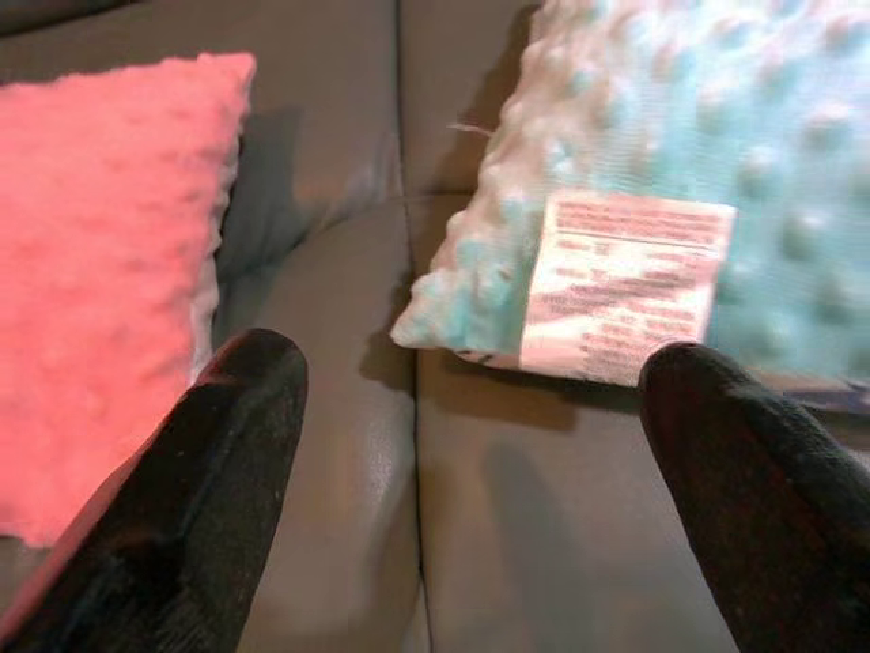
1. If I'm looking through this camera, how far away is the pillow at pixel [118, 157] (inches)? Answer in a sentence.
From the viewpoint of this photo, the pillow at pixel [118, 157] is 8.8 in away.
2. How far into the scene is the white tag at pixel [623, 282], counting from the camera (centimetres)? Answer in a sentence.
In camera coordinates, the white tag at pixel [623, 282] has a depth of 16.7 cm.
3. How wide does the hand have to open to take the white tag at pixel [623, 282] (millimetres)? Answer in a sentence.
The real width of the white tag at pixel [623, 282] is roughly 52 mm.
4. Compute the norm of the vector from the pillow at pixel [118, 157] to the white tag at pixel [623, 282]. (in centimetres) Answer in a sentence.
The estimated distance from the white tag at pixel [623, 282] to the pillow at pixel [118, 157] is 20.2 cm.
